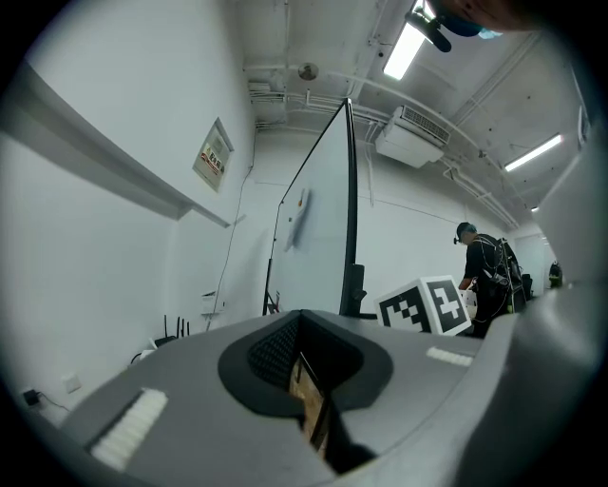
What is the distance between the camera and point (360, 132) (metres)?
Roughly 1.910 m
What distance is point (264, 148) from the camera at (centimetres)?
Roughly 183.4 cm
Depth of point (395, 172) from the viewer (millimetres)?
Roughly 1982 mm
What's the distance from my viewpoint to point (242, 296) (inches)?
Roughly 62.7 in
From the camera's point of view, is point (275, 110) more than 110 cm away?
Yes
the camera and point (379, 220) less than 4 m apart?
Yes
